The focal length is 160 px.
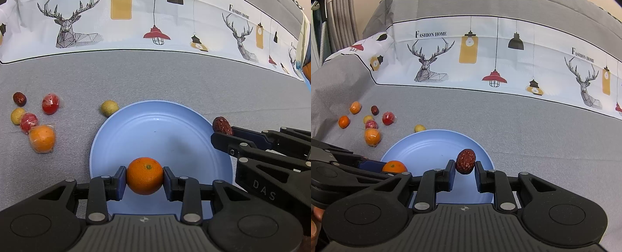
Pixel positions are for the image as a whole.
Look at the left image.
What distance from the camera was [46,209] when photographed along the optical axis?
5.3 cm

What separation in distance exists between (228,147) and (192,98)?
0.606 ft

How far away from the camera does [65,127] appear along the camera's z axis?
0.217m

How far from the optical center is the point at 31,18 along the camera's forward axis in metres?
0.279

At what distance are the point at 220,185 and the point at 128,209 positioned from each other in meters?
0.128

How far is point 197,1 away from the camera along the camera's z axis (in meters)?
0.407

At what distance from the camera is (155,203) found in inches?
7.33

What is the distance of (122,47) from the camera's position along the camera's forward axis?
36.0cm

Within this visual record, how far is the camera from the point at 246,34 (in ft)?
1.712

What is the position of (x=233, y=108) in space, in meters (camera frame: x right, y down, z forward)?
(0.173, -0.040, 0.330)

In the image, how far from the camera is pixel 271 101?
0.406 m

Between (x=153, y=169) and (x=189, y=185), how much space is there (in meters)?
0.047

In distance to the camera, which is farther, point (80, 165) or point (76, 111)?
point (76, 111)

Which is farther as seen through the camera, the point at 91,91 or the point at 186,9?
the point at 186,9

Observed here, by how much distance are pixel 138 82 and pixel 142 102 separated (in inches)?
3.23

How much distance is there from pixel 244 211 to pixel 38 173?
0.227m

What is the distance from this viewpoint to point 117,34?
376mm

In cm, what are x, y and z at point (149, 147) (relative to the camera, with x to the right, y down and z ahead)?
(-0.9, 3.0, 23.0)

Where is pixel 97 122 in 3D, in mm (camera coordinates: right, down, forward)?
(-88, -5, 236)

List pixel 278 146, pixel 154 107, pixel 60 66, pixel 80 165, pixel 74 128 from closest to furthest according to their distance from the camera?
pixel 278 146
pixel 80 165
pixel 74 128
pixel 154 107
pixel 60 66

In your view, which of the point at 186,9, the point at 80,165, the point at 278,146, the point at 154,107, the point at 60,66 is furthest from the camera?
the point at 186,9

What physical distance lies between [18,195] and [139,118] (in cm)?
21.3

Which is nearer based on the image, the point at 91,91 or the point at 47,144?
the point at 47,144
